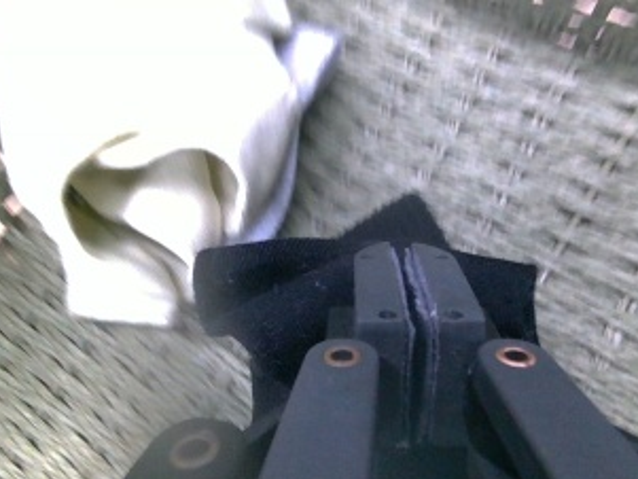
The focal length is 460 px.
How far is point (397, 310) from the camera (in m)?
0.083
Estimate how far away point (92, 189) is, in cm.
12.1
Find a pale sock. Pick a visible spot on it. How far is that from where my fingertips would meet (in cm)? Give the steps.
Where the fingertips would meet: pixel (395, 288), depth: about 11.2 cm
Pale sock: pixel (138, 160), depth: about 11.4 cm
Ahead = object depth - fingertip depth = 11.4 - 11.2 = 0.2 cm
Right of the fingertips: about -6.4 cm
Down from the fingertips: about -3.2 cm
Distance = sqrt(ahead^2 + right^2 + down^2) = sqrt(0.2^2 + (-6.4)^2 + (-3.2)^2) = 7.2 cm
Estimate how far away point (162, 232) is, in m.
0.125
